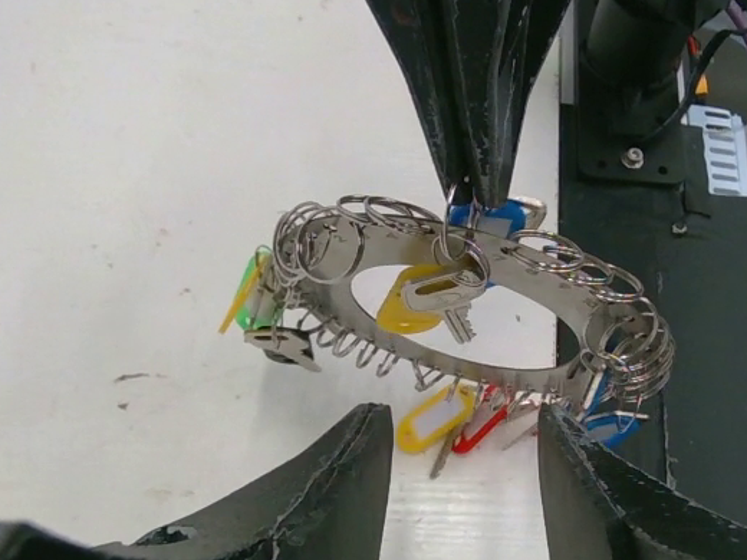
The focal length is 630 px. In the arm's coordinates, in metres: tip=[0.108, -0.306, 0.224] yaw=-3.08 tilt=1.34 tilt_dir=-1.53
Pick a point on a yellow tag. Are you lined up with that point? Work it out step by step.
Yellow tag: at (437, 415)
Spot straight below the gripper: (440, 541)
Error right in the picture: about -0.004 m
Error up in the picture: about 0.064 m
Picture right, in the arm's axes = (cos(yaw), sin(yaw)) = (cos(-3.08), sin(-3.08)) = (-0.998, -0.062)
Picture up, in the arm's axes = (-sin(yaw), cos(yaw)) = (0.062, -0.998)
Move = error right * picture right + error up * picture up = -0.004 * (-0.998, -0.062) + 0.064 * (0.062, -0.998) = (0.008, -0.064) m
Goal = tip + move = (0.108, -0.306) + (0.008, -0.064) = (0.116, -0.370) m
Distance to move = sqrt(0.008^2 + (-0.064)^2) = 0.064 m
Lined up (within 0.02 m)? 0.064 >= 0.02, so no
